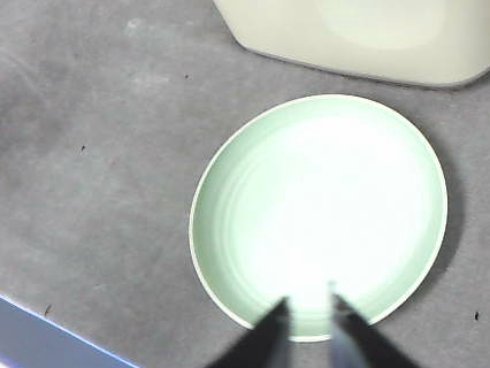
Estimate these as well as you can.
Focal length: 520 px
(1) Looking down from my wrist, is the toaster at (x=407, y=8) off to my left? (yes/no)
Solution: No.
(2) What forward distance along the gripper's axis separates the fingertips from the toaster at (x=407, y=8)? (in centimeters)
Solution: 24.9 cm.
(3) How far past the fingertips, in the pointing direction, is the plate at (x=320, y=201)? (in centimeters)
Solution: 27.1 cm.
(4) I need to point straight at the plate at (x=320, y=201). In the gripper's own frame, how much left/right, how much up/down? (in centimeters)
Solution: Right: 0.7 cm; down: 7.1 cm.
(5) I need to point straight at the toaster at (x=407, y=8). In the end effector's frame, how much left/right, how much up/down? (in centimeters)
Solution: Right: 6.3 cm; up: 7.2 cm.
